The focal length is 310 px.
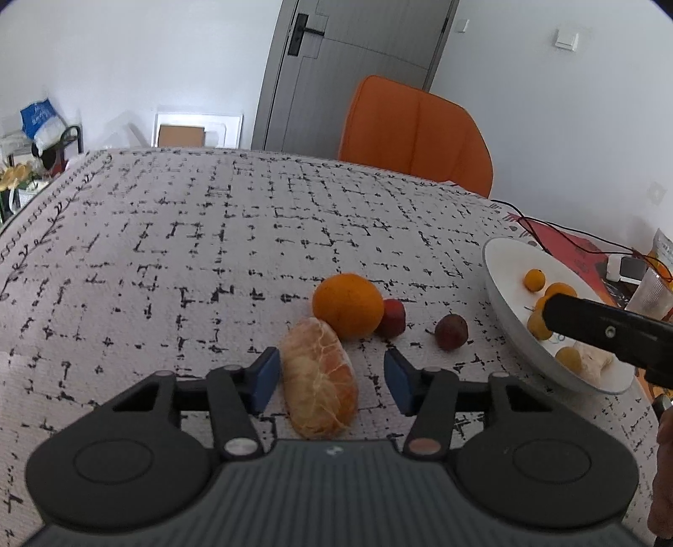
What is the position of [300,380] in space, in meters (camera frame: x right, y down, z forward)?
(-0.016, 0.047, 0.142)

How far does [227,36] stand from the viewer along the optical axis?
1.096 m

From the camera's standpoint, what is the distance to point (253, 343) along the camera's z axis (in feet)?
0.569

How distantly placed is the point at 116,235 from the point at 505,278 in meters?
0.360

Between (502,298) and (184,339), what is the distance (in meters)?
0.214

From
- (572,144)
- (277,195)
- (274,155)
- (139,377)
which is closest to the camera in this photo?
(139,377)

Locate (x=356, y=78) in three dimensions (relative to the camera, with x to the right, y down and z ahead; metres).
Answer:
(0.116, -1.053, 1.386)

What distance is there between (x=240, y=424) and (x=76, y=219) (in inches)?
10.60

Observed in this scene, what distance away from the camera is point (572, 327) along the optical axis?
0.128m

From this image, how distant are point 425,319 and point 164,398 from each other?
7.55 inches

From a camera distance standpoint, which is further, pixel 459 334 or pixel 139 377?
pixel 459 334

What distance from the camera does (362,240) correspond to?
28.2 centimetres

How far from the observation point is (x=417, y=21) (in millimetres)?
1196

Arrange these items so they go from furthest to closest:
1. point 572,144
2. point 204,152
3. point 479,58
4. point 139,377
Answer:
point 479,58 → point 572,144 → point 204,152 → point 139,377

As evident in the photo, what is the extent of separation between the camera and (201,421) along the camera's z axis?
5.09 inches

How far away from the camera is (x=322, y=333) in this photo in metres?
0.158

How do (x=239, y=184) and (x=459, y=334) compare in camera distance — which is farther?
(x=239, y=184)

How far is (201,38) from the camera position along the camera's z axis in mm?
1062

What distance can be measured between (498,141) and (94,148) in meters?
2.019

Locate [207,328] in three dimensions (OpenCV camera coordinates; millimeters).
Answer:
(-73, 28, 171)

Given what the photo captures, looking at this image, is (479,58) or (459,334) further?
(479,58)

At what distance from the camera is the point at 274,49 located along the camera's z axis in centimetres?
119.3

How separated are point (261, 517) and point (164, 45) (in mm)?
1742
